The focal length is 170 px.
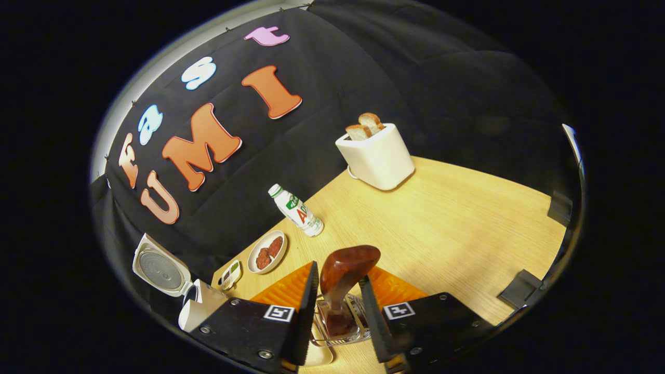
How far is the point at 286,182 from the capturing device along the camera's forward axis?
719mm

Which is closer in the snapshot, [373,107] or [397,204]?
[397,204]

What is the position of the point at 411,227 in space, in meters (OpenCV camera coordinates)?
(0.151, 0.084, 0.298)

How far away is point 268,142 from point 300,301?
0.683 meters

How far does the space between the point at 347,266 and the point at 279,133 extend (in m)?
0.676

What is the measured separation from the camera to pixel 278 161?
677 millimetres

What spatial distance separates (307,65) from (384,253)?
84.7cm

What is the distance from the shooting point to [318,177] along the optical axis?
748 mm

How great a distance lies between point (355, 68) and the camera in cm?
59.2

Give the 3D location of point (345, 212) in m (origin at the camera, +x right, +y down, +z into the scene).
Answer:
(0.030, 0.075, 0.480)

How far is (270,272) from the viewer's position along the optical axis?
0.431 m

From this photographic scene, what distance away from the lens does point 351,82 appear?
2.037ft

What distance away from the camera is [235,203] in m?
0.687

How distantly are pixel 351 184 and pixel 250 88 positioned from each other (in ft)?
2.111

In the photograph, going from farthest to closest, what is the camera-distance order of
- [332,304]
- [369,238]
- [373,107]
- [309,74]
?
1. [373,107]
2. [309,74]
3. [369,238]
4. [332,304]

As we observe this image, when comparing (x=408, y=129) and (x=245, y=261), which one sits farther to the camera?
(x=408, y=129)

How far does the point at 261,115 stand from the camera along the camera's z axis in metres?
0.583

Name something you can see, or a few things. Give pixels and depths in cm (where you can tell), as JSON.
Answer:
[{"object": "wooden table", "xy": [457, 218], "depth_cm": 24.2}, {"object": "wire chopstick holder", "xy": [337, 332]}]
